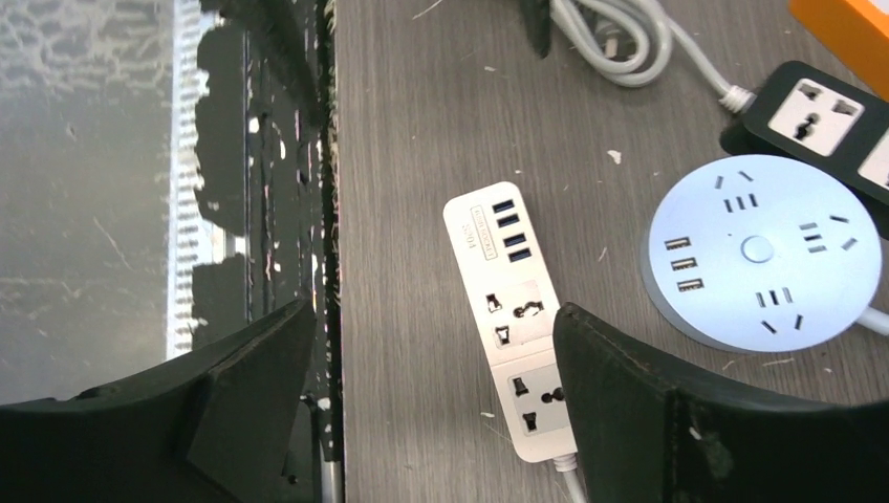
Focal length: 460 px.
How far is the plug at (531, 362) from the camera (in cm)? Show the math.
True size: about 15.6 cm
Edge pixels: (479, 190), (560, 455)
Apparent size = sqrt((560 - 479)^2 + (455 - 190)^2) = 277 px
Depth = focal length * true size / apparent size = 460 * 15.6 / 277 = 25.9 cm
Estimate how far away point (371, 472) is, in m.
0.292
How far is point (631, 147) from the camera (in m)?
0.291
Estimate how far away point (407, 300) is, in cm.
30.4
